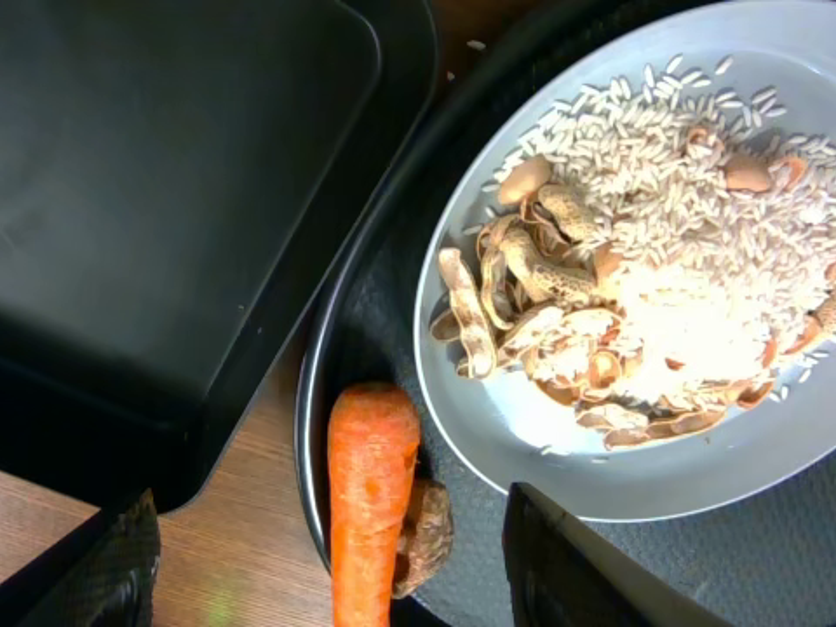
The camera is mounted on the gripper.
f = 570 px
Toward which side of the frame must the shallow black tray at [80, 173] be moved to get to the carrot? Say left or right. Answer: right
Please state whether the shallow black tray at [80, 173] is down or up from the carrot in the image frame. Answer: up
